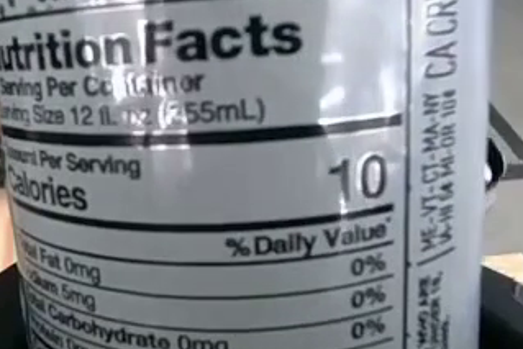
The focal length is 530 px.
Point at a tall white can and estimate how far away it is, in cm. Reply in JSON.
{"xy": [235, 9], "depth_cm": 4.7}
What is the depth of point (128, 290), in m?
0.055
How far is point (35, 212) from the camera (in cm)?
6.0
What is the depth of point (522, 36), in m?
2.485
